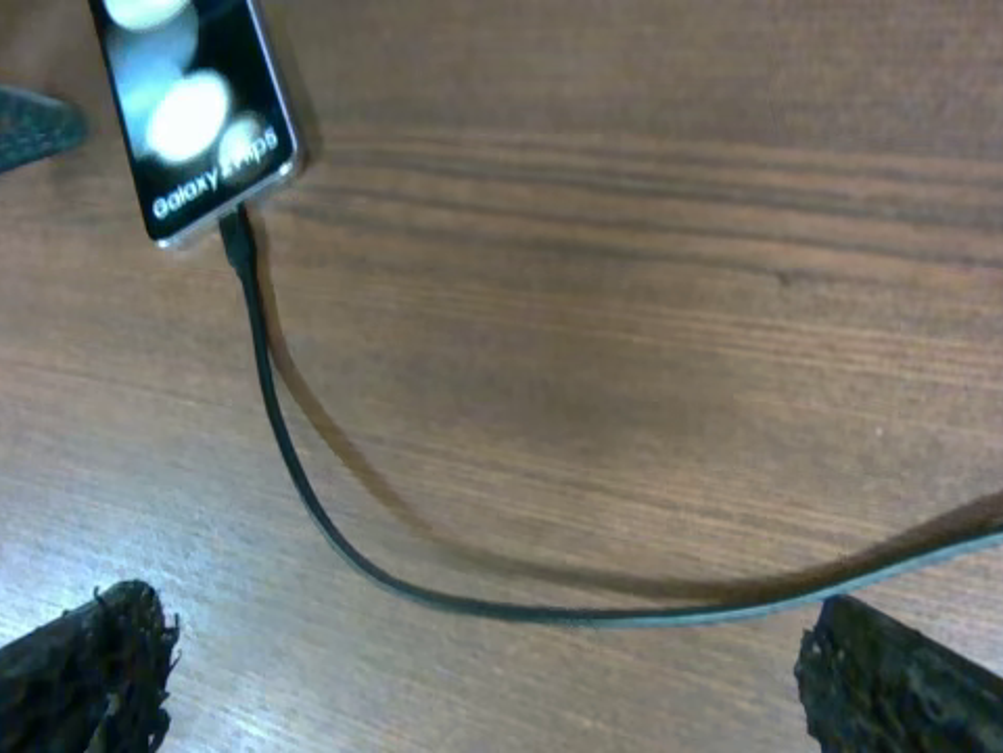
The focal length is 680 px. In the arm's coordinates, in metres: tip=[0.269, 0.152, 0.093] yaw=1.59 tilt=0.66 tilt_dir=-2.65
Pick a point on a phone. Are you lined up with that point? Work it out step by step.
Phone: pixel (199, 97)
Spot straight below the gripper: (616, 552)
Error right in the picture ≈ -0.156 m
Error up in the picture ≈ 0.163 m
Picture right, in the arm's axes = (cos(yaw), sin(yaw)) = (cos(1.59), sin(1.59)) = (-0.019, 1.000)
Picture up, in the arm's axes = (-sin(yaw), cos(yaw)) = (-1.000, -0.019)
Move = error right * picture right + error up * picture up = -0.156 * (-0.019, 1.000) + 0.163 * (-1.000, -0.019) = (-0.160, -0.159) m
New position = tip + move = (0.269, 0.152) + (-0.160, -0.159) = (0.109, -0.007) m
Length of the move = sqrt((-0.160)^2 + (-0.159)^2) = 0.226 m
Lined up (within 0.02 m)? 0.226 >= 0.02, so no
